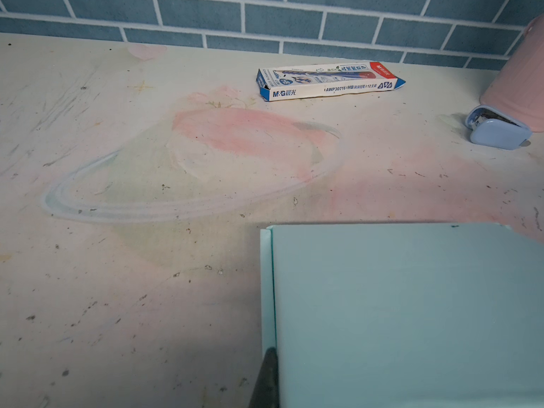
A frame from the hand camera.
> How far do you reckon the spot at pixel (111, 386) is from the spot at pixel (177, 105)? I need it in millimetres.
~255 mm
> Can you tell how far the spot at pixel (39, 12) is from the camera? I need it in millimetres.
The spot at pixel (39, 12) sits about 384 mm away.
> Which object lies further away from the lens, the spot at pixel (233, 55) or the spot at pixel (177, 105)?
The spot at pixel (233, 55) is further.
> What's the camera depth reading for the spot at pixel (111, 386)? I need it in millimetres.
123 mm.
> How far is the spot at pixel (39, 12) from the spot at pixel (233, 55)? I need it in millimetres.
Roughly 291 mm.
